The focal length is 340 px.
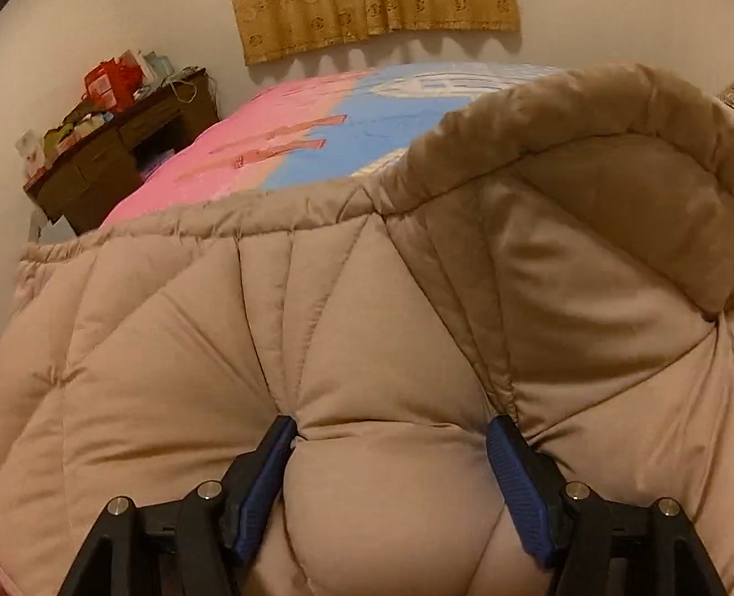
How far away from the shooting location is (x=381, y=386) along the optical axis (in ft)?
0.332

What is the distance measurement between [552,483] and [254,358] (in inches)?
4.42

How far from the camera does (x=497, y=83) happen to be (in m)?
0.546

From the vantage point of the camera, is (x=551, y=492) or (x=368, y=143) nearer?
(x=551, y=492)

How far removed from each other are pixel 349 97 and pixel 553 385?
667 millimetres

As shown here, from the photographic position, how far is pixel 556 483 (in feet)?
0.212

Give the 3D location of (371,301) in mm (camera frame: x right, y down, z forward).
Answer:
(1, 1, 120)

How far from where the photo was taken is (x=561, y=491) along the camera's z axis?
61 mm

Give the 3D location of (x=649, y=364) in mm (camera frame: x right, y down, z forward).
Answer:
(85, 18, 75)

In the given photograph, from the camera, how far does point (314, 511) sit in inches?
2.89

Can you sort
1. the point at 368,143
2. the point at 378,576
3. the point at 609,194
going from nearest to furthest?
the point at 378,576, the point at 609,194, the point at 368,143

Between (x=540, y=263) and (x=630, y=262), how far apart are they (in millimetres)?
33

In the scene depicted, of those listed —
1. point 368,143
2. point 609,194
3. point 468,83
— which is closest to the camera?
point 609,194

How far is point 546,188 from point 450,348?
65 millimetres

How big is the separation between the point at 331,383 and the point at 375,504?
0.042 metres

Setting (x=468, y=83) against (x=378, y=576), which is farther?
(x=468, y=83)

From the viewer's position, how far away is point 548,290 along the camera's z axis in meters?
0.095

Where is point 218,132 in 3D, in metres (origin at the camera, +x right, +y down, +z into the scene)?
(-0.338, -0.380, 0.654)

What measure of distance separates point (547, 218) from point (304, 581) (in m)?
0.127

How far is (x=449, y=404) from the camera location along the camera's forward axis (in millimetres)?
100

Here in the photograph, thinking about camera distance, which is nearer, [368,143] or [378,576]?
[378,576]

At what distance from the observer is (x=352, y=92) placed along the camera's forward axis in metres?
0.630

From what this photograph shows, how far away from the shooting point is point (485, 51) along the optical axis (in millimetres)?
1332
